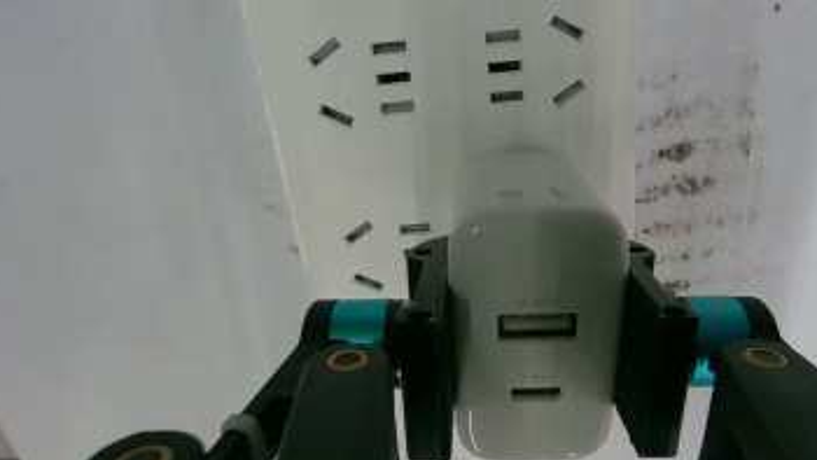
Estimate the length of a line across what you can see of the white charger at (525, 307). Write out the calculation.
Physical size ~ 3.0 cm
Edges: (454, 307), (619, 307)
Size in pixels = 619 - 454 = 165 px
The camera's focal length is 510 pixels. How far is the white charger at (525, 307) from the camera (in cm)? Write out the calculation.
Distance from the camera = focal length * physical size / size in pixels = 510 * 3.0 / 165 = 9.3 cm
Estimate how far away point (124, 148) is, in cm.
14.6
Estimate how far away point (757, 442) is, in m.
0.062
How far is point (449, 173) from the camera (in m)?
0.123
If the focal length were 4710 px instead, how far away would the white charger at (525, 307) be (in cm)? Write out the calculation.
Distance from the camera = focal length * physical size / size in pixels = 4710 * 3.0 / 165 = 85.6 cm
